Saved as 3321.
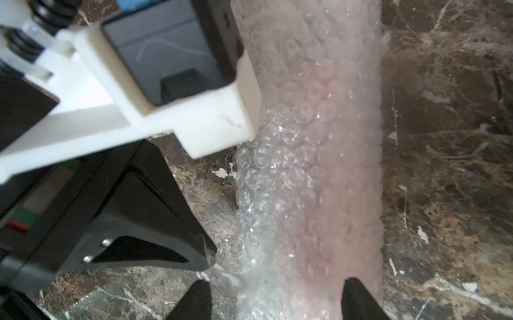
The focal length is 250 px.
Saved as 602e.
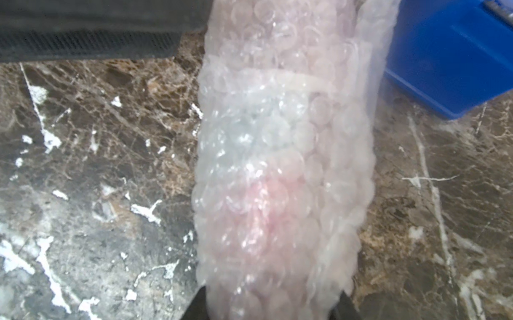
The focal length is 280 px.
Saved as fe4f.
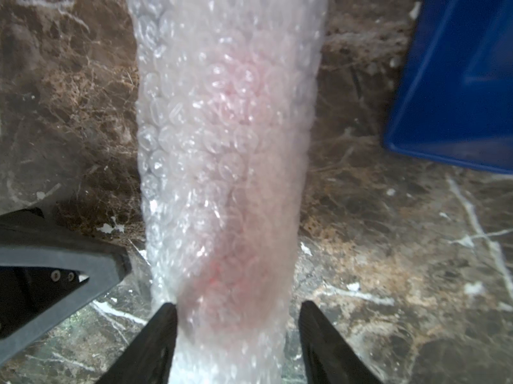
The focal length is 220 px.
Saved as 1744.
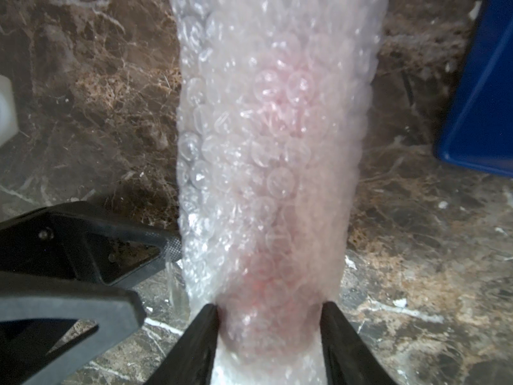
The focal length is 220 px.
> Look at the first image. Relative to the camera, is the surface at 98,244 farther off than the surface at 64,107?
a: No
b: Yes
b: Yes
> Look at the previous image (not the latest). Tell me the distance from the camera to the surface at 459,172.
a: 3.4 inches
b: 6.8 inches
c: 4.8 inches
c: 4.8 inches
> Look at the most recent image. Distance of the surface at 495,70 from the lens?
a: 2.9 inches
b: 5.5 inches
a: 2.9 inches
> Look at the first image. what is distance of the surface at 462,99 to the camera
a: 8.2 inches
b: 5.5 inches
b: 5.5 inches
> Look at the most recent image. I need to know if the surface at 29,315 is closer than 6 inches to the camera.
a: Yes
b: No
a: Yes
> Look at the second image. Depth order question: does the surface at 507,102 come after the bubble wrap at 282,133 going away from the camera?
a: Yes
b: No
a: Yes
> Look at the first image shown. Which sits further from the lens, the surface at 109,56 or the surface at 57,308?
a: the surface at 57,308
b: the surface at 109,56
a: the surface at 57,308
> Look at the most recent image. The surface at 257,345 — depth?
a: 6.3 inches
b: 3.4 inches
b: 3.4 inches
